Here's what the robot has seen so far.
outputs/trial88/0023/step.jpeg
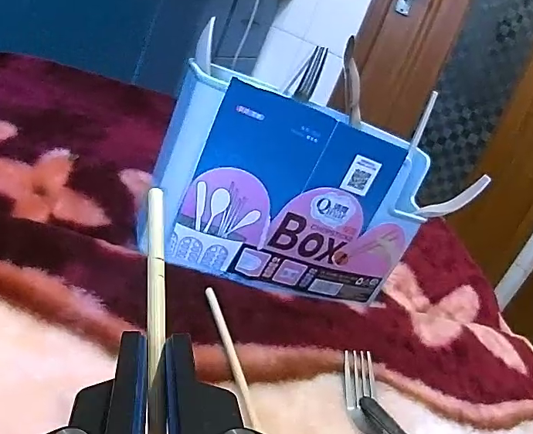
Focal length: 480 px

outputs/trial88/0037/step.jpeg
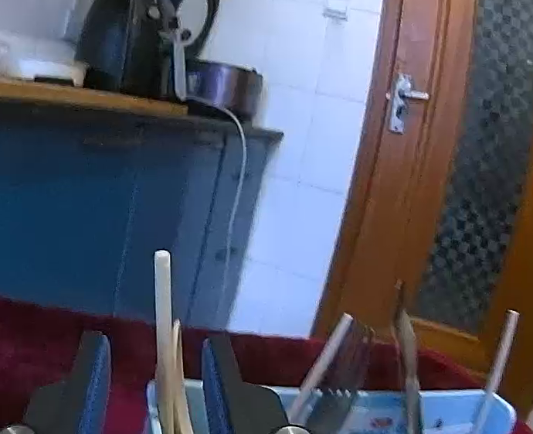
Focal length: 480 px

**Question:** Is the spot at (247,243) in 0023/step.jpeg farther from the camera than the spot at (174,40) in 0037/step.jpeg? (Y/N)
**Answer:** N

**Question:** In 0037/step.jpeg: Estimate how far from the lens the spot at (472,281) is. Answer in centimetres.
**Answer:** 143.1

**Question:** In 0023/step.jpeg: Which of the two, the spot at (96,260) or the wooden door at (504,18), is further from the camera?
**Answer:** wooden door at (504,18)

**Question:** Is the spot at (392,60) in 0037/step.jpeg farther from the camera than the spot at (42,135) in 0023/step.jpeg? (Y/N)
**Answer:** Y

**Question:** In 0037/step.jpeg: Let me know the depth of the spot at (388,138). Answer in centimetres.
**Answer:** 144.3

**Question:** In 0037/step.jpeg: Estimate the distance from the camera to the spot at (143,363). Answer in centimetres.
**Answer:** 38.2

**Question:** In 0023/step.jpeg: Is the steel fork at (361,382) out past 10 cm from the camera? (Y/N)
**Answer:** Y

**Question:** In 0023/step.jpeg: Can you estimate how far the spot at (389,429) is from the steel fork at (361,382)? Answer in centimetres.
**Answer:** 3.6

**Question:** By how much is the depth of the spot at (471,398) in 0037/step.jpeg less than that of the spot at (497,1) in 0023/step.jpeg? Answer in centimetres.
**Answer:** 109.4

